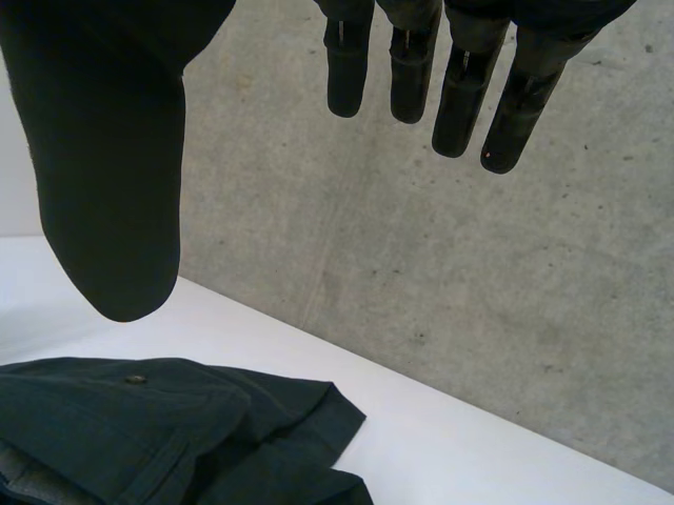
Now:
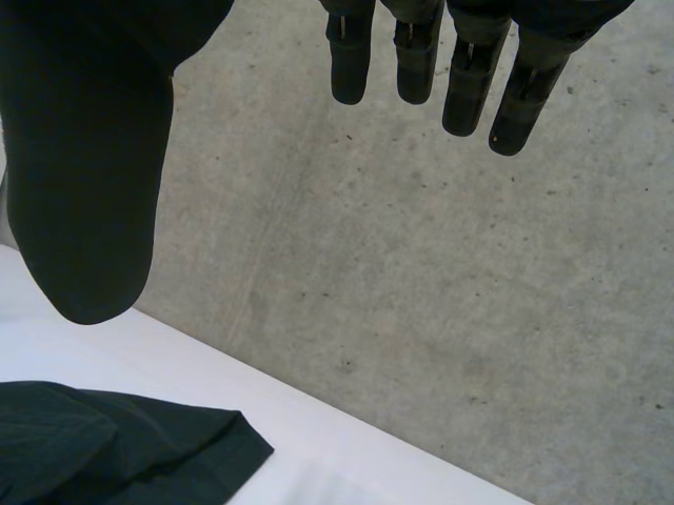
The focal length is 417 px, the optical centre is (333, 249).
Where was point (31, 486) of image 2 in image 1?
[202, 443]
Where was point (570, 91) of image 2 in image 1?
[648, 49]
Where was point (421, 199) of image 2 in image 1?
[490, 173]
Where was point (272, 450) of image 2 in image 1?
[364, 417]
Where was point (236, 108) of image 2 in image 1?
[299, 95]
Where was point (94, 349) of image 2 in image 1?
[190, 330]
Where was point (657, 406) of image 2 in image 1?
out of view
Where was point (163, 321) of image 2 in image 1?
[242, 302]
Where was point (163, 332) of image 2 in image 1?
[244, 313]
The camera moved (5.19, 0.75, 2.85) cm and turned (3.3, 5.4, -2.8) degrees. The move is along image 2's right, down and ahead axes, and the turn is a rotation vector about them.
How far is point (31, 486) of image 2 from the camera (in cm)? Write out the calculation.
Same point in image 1: (202, 443)
Lens distortion: small
Without the rotation = (202, 443) rotated by (-3.3, -5.4, 2.8) degrees = (142, 473)
Shift in x = 142 - 31 = 111 px
Pixels from centre = 142 - 333 = -191 px
Depth = (focal length · move right - pixels from centre · move ahead) / shift = (417 · 5.19 - (-191) · 2.85) / 111 = (2164.23 - (-544.35)) / 111 = 2708.58 / 111 = 24.4 cm
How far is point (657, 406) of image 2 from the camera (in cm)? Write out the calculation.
Same point in image 1: out of view, so can't triangulate
Depth by eye ≈ 58.8 cm
